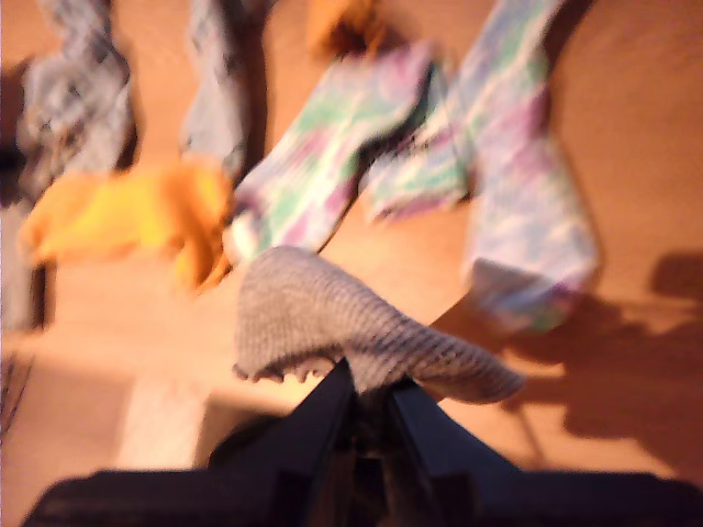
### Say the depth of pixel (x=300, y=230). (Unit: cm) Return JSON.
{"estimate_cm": 35.1}

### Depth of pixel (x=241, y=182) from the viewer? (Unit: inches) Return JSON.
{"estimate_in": 14.2}

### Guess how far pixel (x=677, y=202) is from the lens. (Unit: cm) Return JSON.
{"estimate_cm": 30.3}

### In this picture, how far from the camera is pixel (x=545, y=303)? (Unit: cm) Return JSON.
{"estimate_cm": 28.0}

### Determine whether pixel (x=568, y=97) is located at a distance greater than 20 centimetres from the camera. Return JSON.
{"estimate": true}

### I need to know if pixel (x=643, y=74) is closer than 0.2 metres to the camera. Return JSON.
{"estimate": false}

